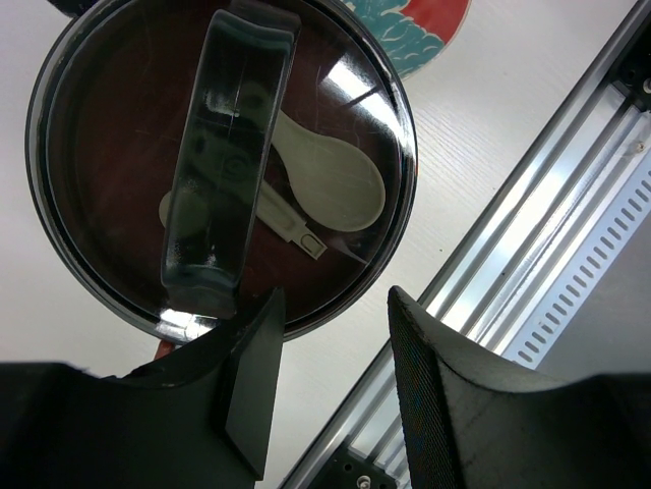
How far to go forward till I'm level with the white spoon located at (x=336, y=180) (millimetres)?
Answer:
43 millimetres
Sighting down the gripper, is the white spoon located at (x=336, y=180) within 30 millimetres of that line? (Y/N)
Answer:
Y
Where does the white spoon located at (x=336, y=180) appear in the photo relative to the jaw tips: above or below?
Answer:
above
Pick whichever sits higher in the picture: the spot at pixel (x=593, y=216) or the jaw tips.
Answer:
the spot at pixel (x=593, y=216)
